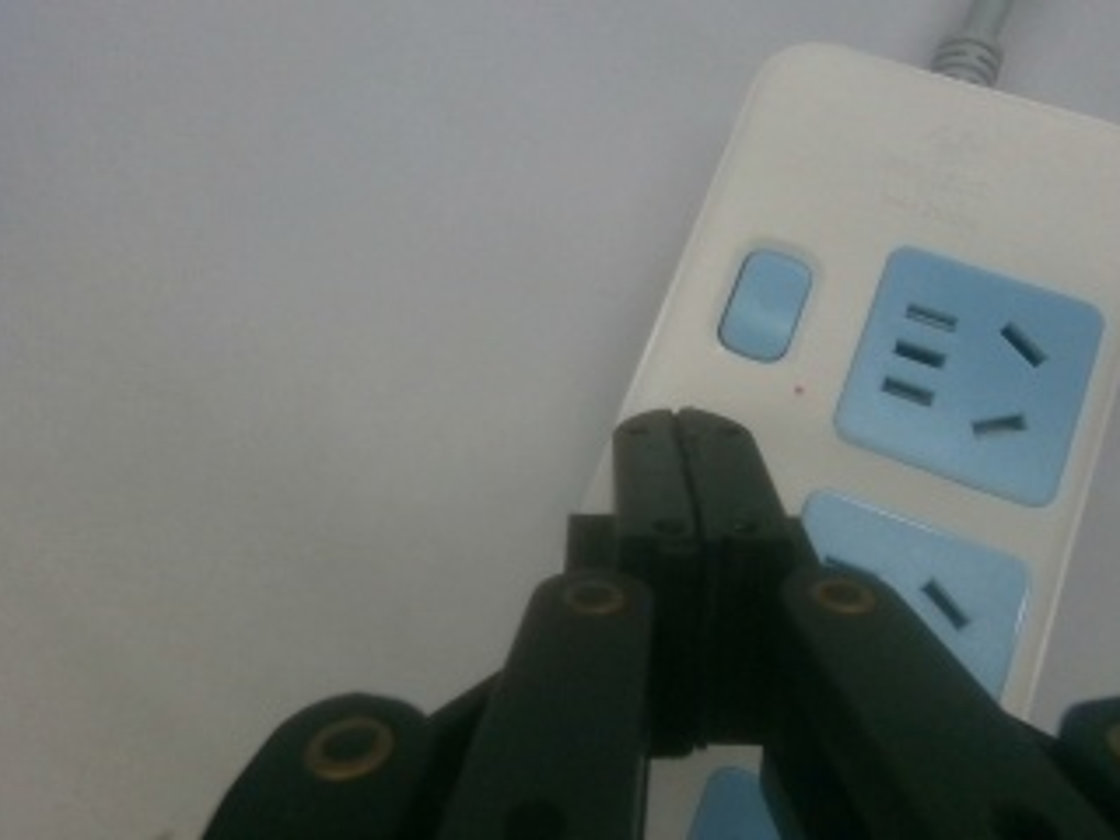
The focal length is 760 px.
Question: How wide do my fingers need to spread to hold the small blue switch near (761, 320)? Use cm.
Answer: 1.1 centimetres

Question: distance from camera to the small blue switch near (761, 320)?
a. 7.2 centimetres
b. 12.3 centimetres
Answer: b

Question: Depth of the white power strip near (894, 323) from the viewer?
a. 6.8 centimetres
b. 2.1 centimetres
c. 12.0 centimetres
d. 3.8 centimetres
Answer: c

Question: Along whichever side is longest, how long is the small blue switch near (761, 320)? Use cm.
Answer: 1.7 centimetres

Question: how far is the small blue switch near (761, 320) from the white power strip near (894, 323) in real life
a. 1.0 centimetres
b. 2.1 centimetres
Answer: b

